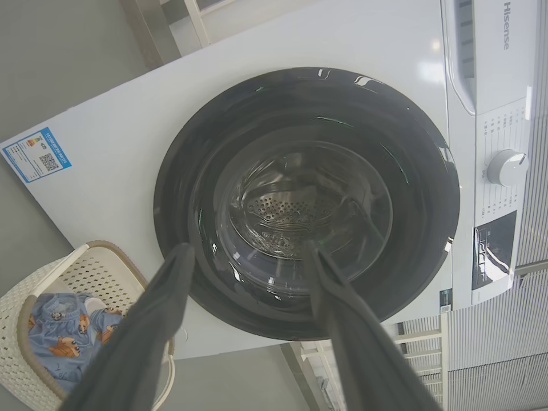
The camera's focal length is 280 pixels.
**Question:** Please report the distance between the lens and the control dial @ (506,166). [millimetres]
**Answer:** About 411 millimetres.

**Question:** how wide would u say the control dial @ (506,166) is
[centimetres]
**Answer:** About 5.6 centimetres.

